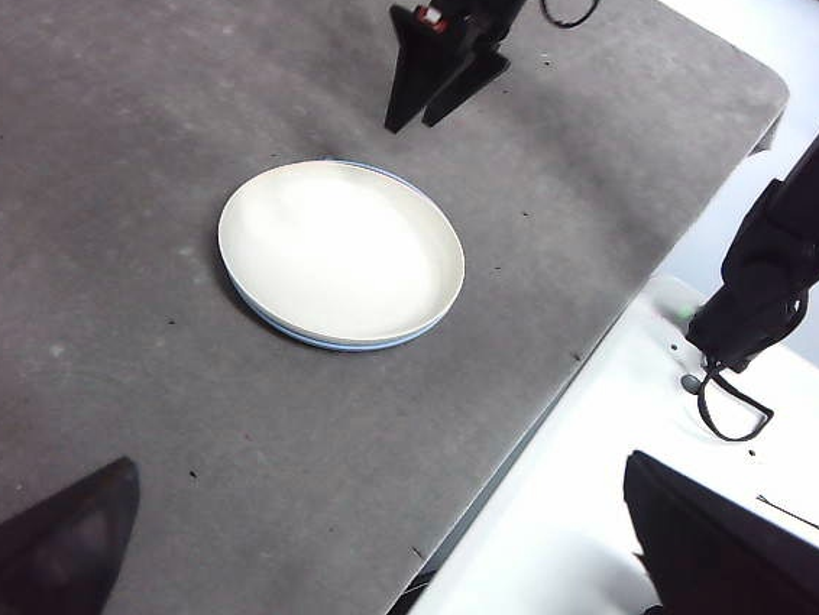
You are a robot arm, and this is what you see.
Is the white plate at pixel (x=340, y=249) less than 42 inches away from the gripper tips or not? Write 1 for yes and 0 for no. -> 1
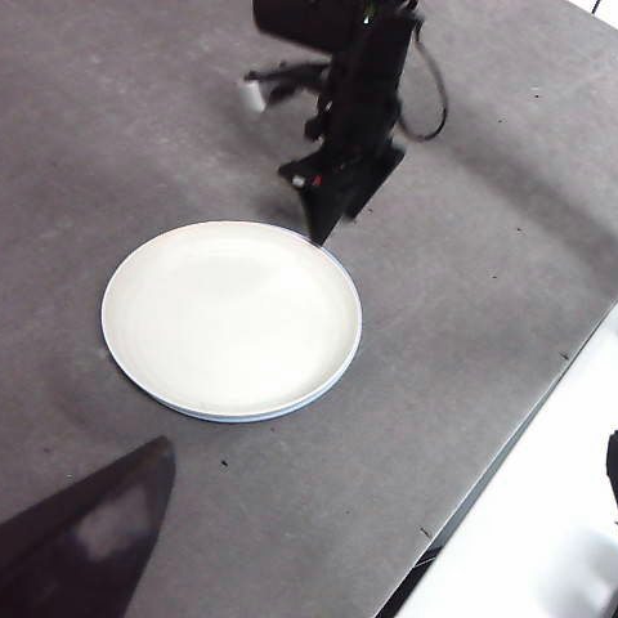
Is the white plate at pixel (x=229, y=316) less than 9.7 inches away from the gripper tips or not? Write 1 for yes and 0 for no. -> 0
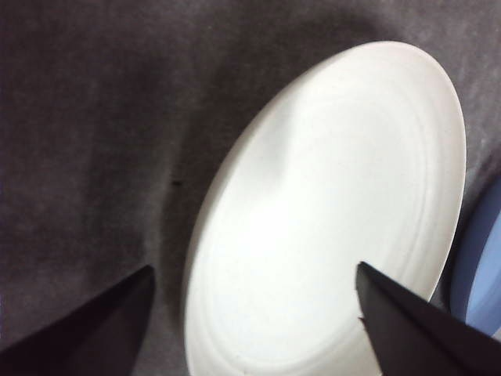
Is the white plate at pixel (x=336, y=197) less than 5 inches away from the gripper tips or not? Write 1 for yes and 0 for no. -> 1
